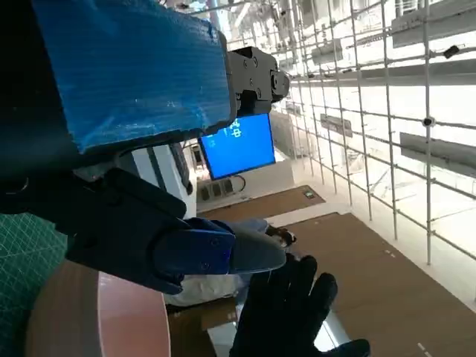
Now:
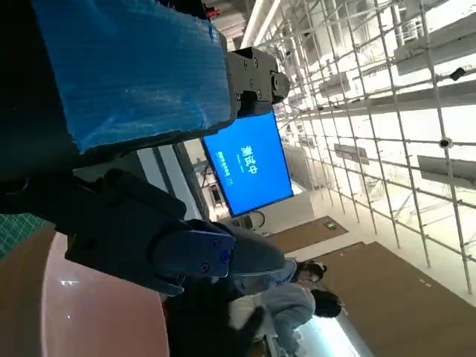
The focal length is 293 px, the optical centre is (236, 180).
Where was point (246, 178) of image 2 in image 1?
[229, 142]
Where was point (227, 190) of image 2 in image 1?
[209, 152]
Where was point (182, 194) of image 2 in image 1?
[162, 154]
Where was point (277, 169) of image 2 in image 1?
[261, 135]
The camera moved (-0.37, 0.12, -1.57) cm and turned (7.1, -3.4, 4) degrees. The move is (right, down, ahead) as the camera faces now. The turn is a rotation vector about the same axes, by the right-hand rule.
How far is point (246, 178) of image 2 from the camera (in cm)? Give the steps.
Same point in image 1: (229, 142)
Lens distortion: small
Without the rotation = (229, 142) rotated by (-7.1, 3.4, -4) degrees = (245, 178)
Disparity in x = 245 - 246 = -1 px, too small to triangulate
Estimated depth ≈ 127.5 cm
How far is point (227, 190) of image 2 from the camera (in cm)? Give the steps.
Same point in image 1: (209, 152)
Lens distortion: small
Without the rotation = (209, 152) rotated by (-7.1, 3.4, -4) degrees = (226, 190)
Disparity in x = 226 - 227 = -1 px, too small to triangulate
Estimated depth ≈ 127.9 cm
